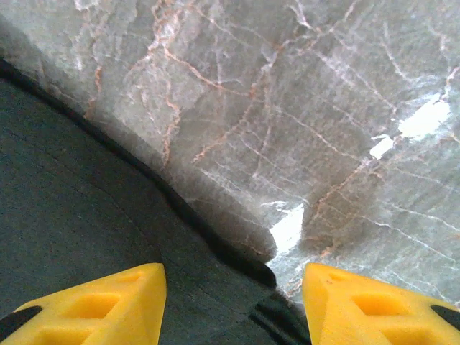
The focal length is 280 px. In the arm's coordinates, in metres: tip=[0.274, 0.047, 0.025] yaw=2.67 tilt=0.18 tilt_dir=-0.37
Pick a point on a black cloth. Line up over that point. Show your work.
Black cloth: at (88, 215)
Where the gripper would land: (236, 263)
Gap right in the image ≈ -0.055 m
Gap up in the image ≈ 0.013 m
Image right, in the arm's axes = (cos(yaw), sin(yaw)) = (cos(2.67), sin(2.67)) = (-0.891, 0.454)
Image up, in the arm's axes = (-sin(yaw), cos(yaw)) = (-0.454, -0.891)
Move = gap right · image right + gap up · image up = -0.055 · (-0.891, 0.454) + 0.013 · (-0.454, -0.891) = (0.043, -0.037) m
Goal = tip + move = (0.274, 0.047) + (0.043, -0.037) = (0.317, 0.010) m
Distance to move = √(0.043² + (-0.037)²) = 0.057 m
Lined up already (within 0.02 m)? 0.057 ≥ 0.02, so no
